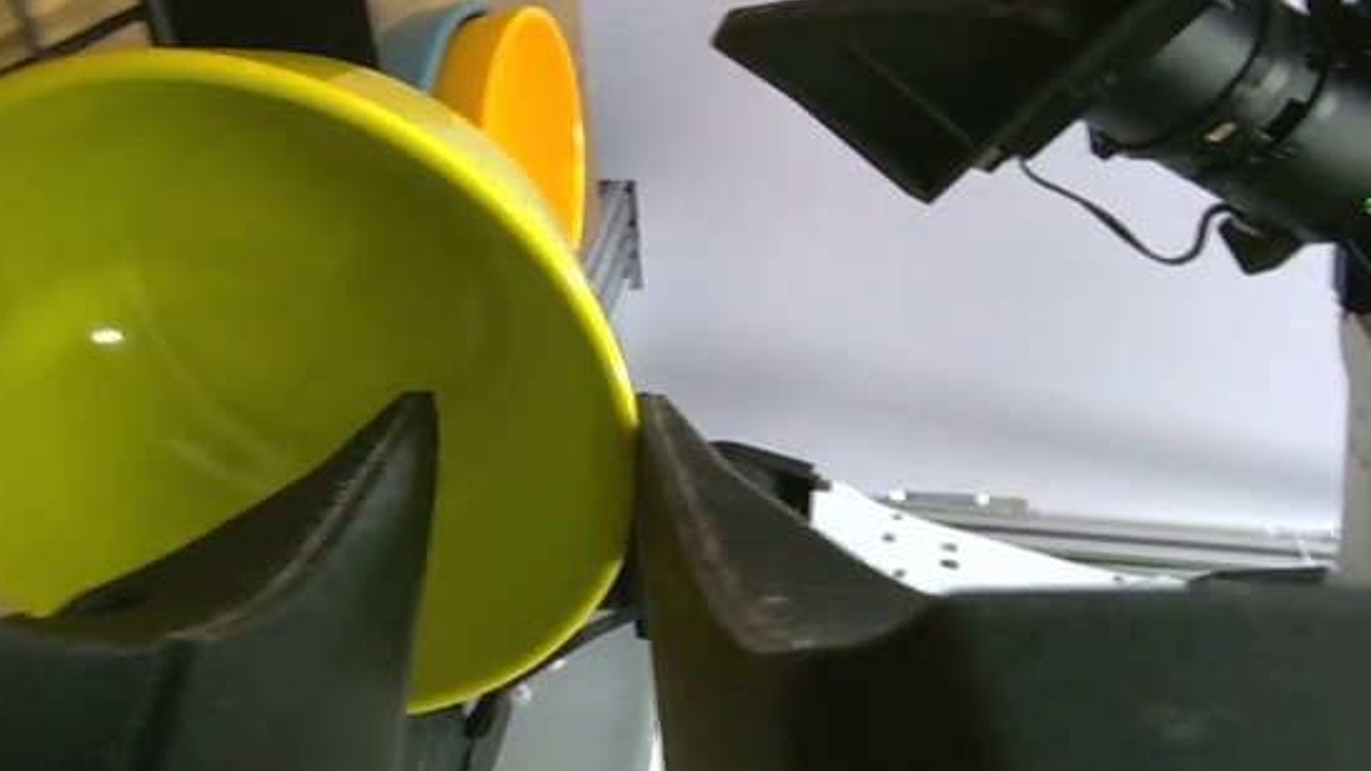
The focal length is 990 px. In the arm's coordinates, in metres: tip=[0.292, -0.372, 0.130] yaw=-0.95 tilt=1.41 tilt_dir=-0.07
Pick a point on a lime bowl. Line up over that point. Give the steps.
Lime bowl: pixel (192, 340)
Where the gripper would land: (532, 414)
Gap right in the image ~ 0.003 m
Gap up in the image ~ 0.010 m
Image right, in the arm's axes = (cos(yaw), sin(yaw)) = (cos(-0.95), sin(-0.95)) = (0.582, -0.813)
Image up, in the arm's axes = (-sin(yaw), cos(yaw)) = (0.813, 0.582)
Move = gap right * image right + gap up * image up = 0.003 * (0.582, -0.813) + 0.010 * (0.813, 0.582) = (0.010, 0.003) m
Target = tip + move = (0.292, -0.372) + (0.010, 0.003) = (0.302, -0.369) m
Length of the move = sqrt(0.010**2 + 0.003**2) = 0.010 m
Lined up already (within 0.02 m)? 0.010 < 0.02, so yes
